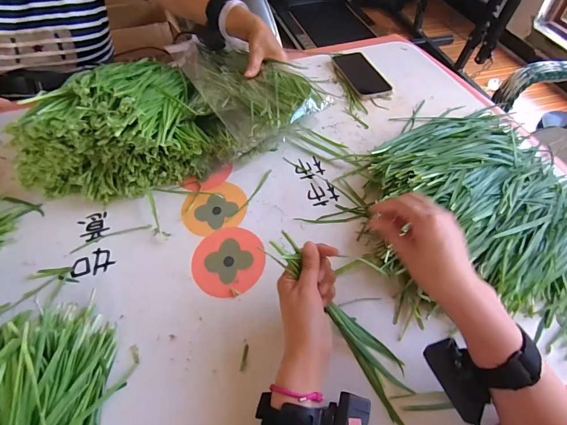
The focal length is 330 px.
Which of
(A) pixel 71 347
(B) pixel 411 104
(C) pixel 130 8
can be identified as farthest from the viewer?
(C) pixel 130 8

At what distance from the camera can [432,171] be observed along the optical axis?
453mm

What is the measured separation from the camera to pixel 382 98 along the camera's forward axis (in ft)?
2.138

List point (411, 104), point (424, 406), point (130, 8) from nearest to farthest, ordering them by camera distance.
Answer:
point (424, 406)
point (411, 104)
point (130, 8)

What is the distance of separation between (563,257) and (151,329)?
0.526m

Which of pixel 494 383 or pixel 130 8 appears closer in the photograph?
pixel 494 383

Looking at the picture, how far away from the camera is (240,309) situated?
0.416 metres

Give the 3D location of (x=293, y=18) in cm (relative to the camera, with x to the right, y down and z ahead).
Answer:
(8.0, -146.8, 239.2)

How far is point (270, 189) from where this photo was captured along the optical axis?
521 mm

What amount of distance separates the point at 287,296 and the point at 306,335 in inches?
1.64

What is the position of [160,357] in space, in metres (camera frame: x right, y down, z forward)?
(-0.133, 0.157, 0.392)

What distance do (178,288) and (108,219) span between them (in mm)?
164

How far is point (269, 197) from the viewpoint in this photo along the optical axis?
512 mm

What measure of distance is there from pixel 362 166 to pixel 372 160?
0.066ft

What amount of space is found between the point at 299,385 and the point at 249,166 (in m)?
0.341

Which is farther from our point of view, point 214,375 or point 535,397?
point 214,375

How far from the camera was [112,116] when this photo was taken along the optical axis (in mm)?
476

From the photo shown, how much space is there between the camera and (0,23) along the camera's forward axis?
65.2 centimetres

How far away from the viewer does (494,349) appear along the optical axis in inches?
11.11

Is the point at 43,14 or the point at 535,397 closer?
the point at 535,397

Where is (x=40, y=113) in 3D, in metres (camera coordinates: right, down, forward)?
(-0.323, -0.135, 0.467)

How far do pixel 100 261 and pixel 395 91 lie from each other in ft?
1.977

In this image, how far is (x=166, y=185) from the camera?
531 millimetres
